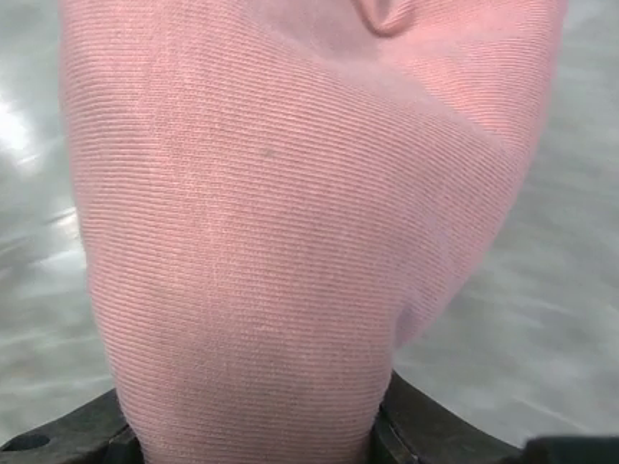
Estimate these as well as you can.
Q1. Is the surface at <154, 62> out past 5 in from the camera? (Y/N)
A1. N.

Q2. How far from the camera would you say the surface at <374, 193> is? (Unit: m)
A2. 0.093 m.

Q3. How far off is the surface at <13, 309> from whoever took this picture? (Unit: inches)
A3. 12.2 in.

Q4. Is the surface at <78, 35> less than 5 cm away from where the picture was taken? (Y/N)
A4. N.

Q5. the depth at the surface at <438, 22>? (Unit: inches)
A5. 4.7 in.

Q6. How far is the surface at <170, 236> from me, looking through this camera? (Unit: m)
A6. 0.084 m.

